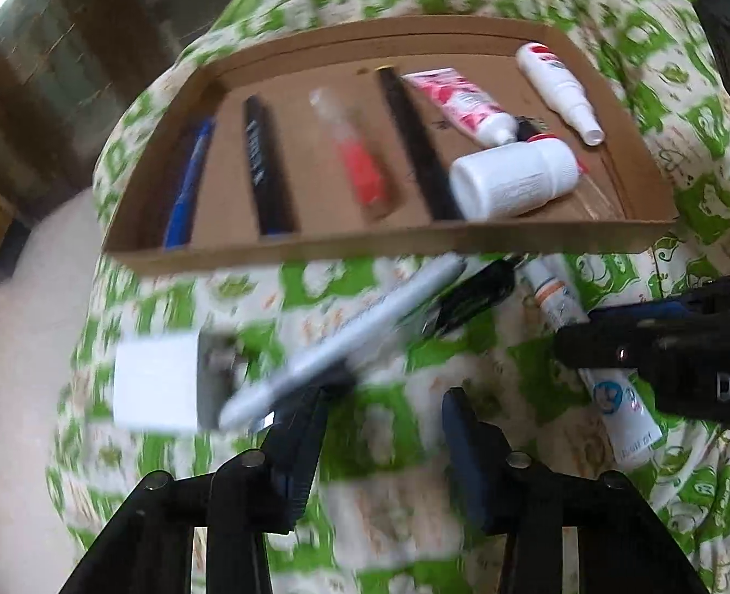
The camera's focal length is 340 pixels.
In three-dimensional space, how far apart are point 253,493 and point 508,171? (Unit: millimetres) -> About 147 mm apart.
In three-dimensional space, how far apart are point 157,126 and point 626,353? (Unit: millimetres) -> About 295 mm apart.
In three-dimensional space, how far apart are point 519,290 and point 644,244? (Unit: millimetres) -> About 77 mm apart.
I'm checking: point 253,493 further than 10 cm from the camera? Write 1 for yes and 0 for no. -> 0
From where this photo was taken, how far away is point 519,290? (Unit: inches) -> The depth is 5.6 in.
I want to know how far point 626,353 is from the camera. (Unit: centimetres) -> Point 626,353 sits about 8.5 cm away.
